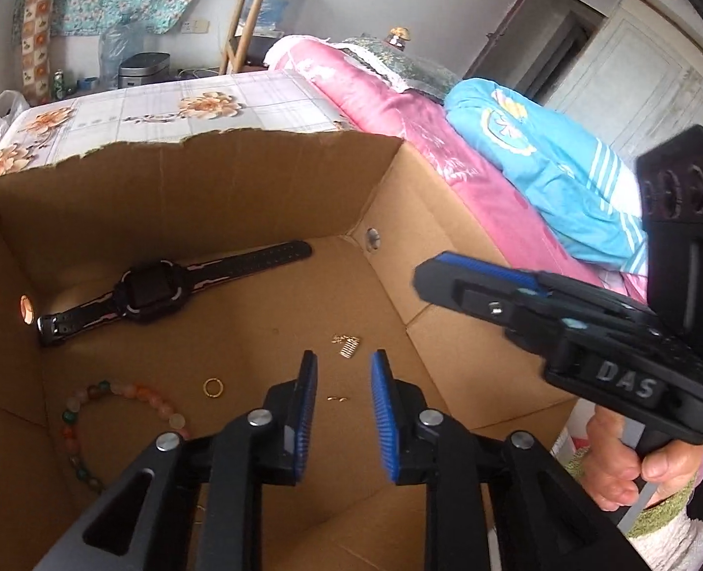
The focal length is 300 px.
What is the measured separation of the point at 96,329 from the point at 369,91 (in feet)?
1.762

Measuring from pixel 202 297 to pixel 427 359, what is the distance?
18.3 cm

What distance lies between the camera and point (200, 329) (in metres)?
0.187

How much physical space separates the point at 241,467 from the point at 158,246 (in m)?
0.178

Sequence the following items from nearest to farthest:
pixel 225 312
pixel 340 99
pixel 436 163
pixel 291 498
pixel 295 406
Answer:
pixel 295 406
pixel 291 498
pixel 225 312
pixel 436 163
pixel 340 99

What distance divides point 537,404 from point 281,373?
17.4 centimetres

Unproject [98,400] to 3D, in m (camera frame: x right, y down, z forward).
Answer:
(-0.158, 0.072, 0.130)

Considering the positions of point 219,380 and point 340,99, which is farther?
point 340,99

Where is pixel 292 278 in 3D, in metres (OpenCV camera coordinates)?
(-0.047, -0.006, 0.240)

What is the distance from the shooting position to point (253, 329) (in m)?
0.204

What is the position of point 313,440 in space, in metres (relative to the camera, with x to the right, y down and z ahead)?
(-0.024, 0.101, 0.178)

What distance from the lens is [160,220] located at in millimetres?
165

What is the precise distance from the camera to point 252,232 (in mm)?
224

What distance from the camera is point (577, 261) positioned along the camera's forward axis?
512 millimetres

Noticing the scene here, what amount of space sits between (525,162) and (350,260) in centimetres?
45.7

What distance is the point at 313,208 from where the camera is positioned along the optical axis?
23.6 cm

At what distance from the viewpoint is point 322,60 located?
512 mm

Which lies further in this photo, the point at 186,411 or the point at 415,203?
the point at 415,203

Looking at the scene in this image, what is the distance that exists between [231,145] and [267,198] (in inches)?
2.18

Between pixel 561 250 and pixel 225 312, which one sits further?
pixel 561 250

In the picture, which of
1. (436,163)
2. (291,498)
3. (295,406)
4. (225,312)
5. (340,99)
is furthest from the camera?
(340,99)

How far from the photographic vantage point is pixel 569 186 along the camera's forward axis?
0.469 m

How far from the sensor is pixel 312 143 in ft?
0.590
